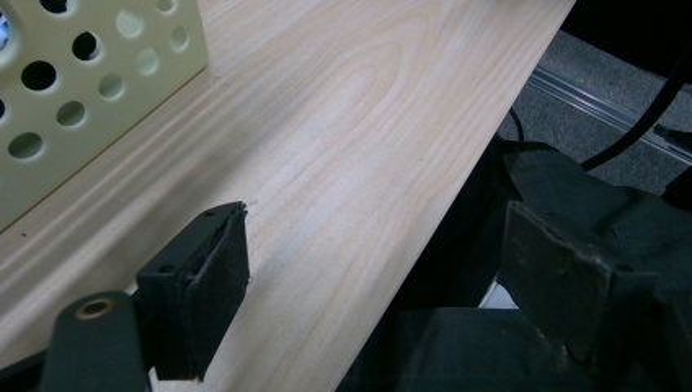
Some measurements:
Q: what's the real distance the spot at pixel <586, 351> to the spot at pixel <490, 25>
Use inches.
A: About 7.0 inches.
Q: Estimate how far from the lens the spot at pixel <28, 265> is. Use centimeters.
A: About 10.8 centimeters.
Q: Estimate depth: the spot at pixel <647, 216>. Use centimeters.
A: About 24.9 centimeters.
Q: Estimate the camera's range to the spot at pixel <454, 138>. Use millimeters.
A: About 151 millimeters.
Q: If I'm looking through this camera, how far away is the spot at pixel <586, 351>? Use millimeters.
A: About 66 millimeters.
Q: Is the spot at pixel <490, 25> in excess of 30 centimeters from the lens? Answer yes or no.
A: No.
